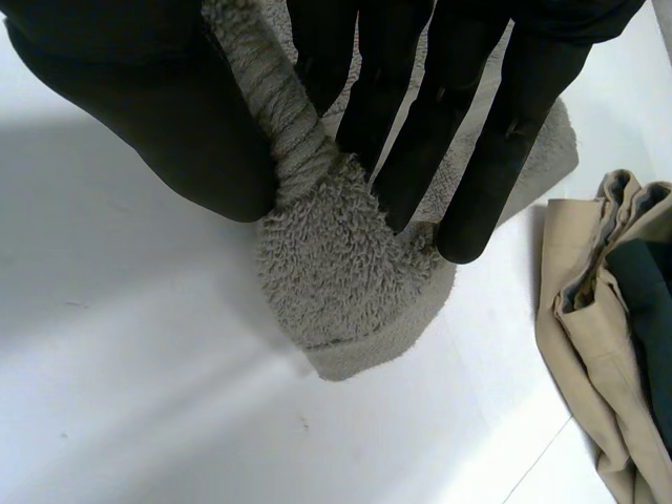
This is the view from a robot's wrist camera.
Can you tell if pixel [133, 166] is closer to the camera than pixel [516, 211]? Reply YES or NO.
YES.
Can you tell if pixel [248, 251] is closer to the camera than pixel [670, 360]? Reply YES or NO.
YES.
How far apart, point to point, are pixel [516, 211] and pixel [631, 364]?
12.2 centimeters.
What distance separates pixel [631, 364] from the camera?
26.3 centimeters.
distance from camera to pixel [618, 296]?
27.3 centimeters.
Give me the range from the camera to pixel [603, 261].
28.4 centimeters.
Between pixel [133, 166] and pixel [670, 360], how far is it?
31.6 centimeters.
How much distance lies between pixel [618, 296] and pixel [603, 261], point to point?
2.6 centimeters.
